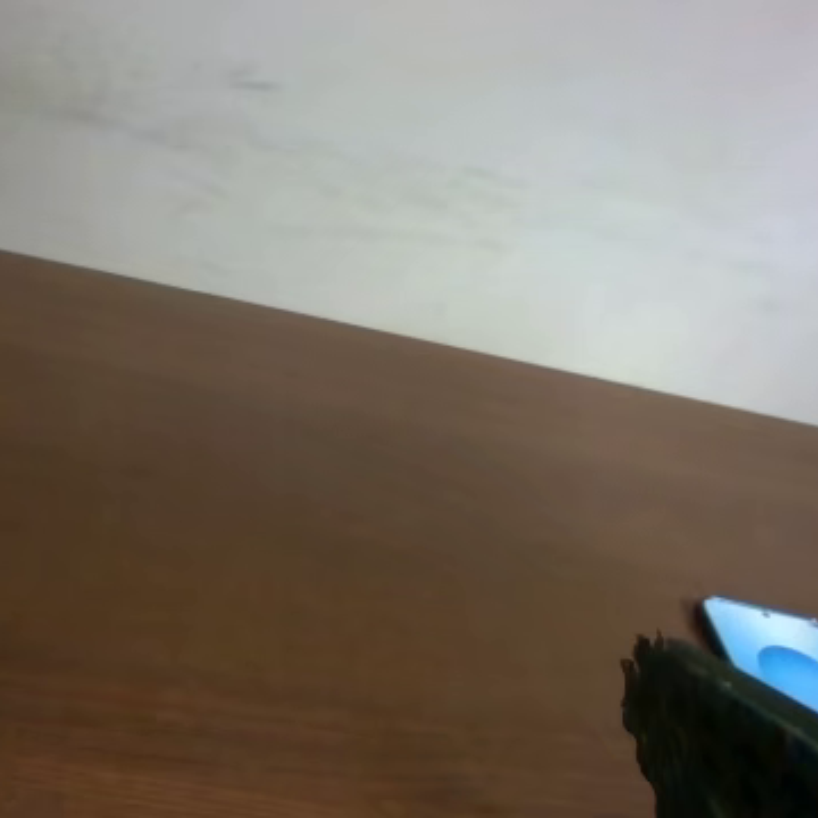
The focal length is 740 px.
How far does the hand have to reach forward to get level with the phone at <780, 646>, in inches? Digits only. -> 8.7
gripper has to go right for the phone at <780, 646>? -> Yes.
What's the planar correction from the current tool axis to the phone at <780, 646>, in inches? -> 9.9 right, 8.2 down
